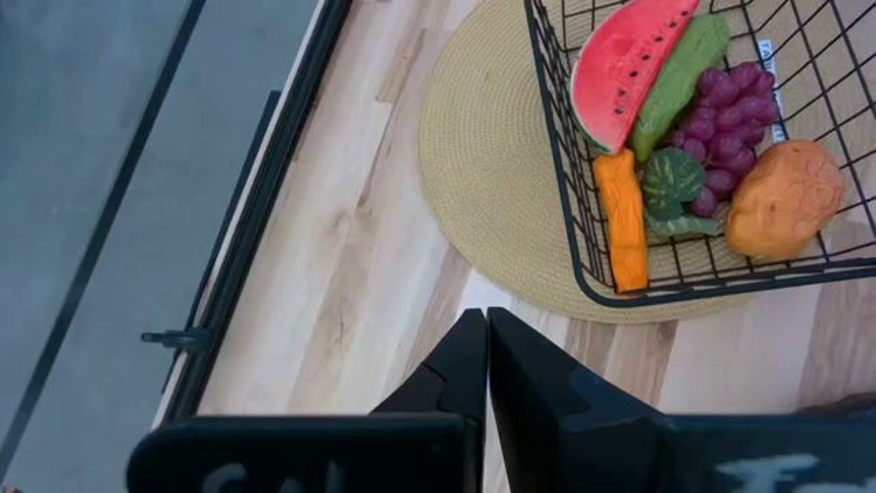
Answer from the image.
Measured end to end, the carrot is approximately 11 cm.
A grasp on the carrot requires a jaw opening of about 3 cm.
Going straight from the watermelon slice at column 627, row 47 to the bumpy green vegetable at column 701, row 48 covers 6 cm.
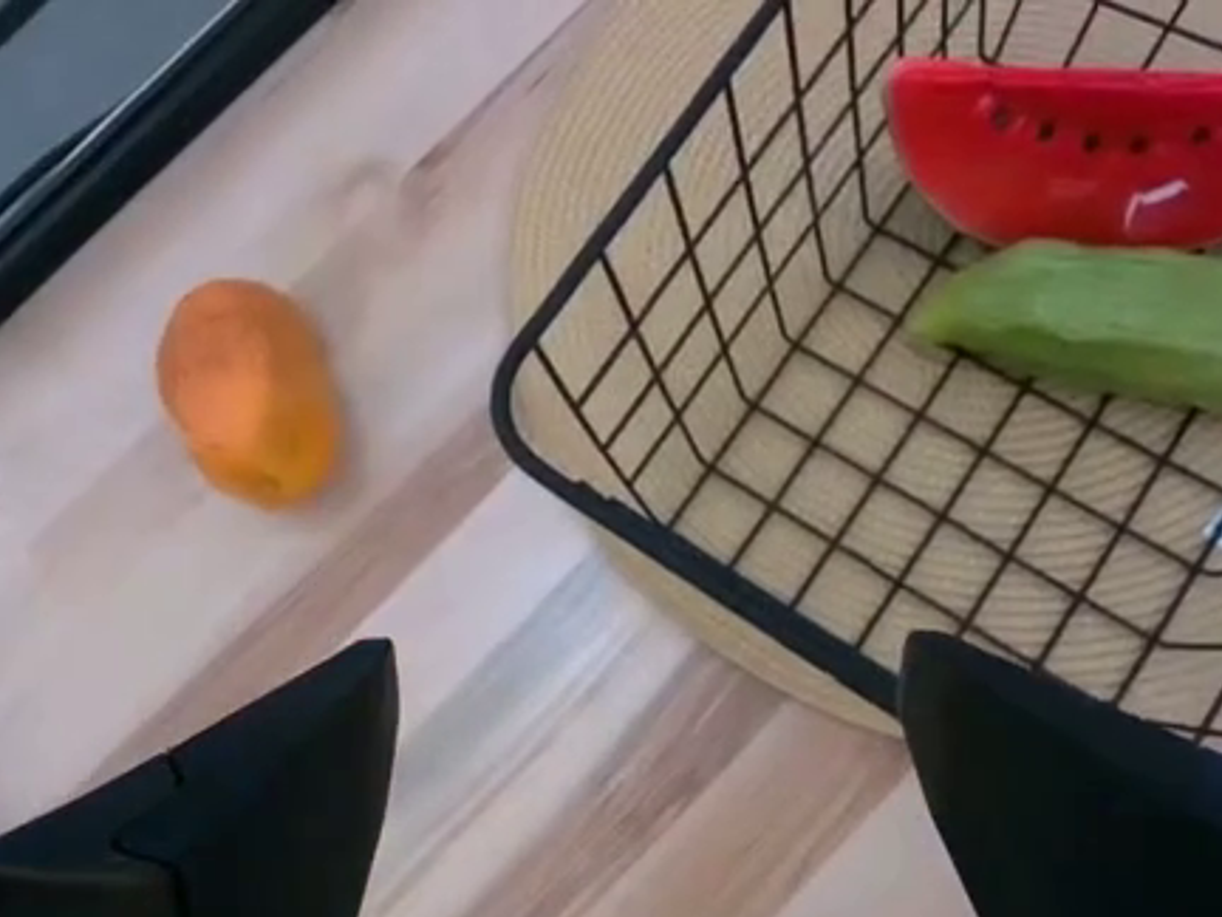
Measured end to end, the orange fruit is approximately 9 cm.
A grasp on the orange fruit requires a jaw opening of about 6 cm.
Going straight from the orange fruit at column 250, row 394 to the bumpy green vegetable at column 1166, row 326 covers 30 cm.
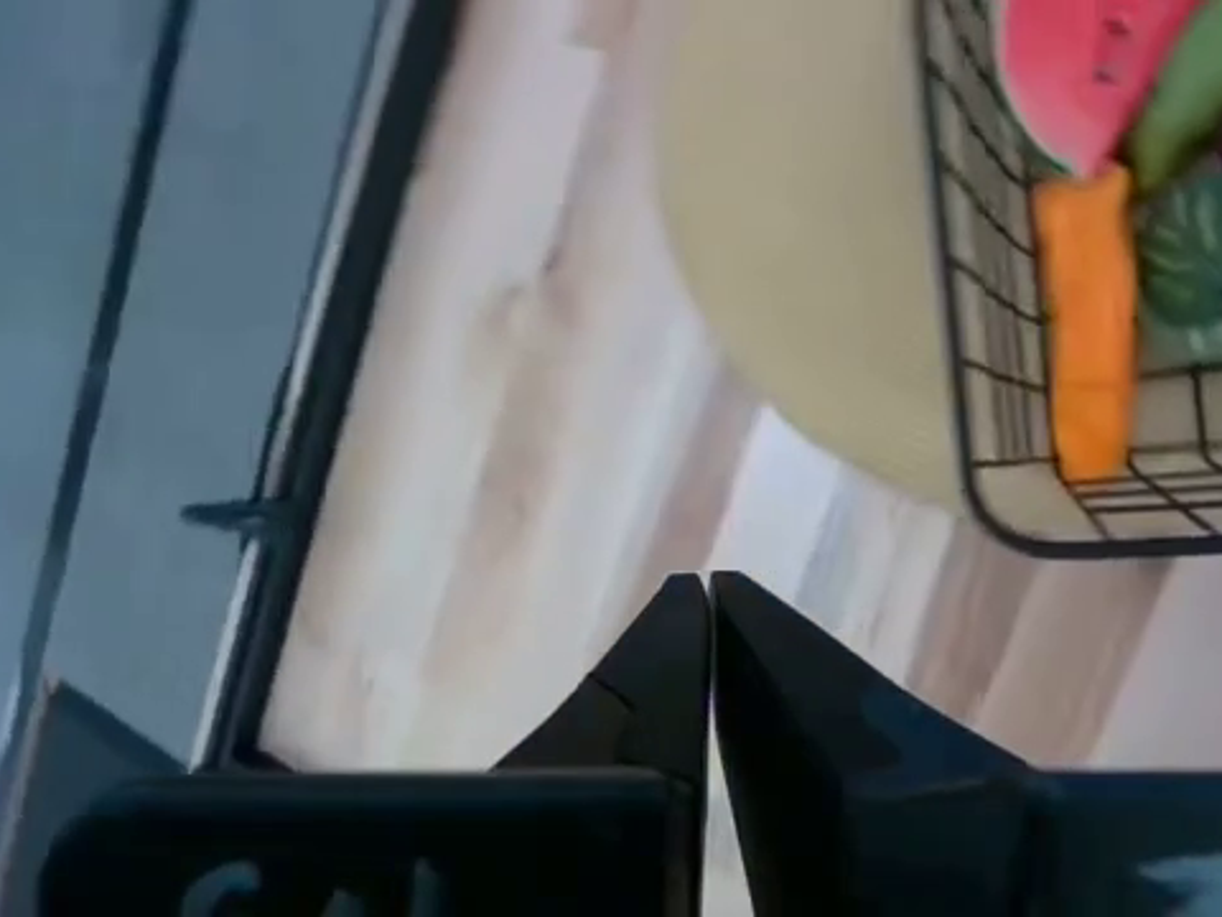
Going straight from the carrot at column 1085, row 233 to the bumpy green vegetable at column 1182, row 103 covers 5 cm.
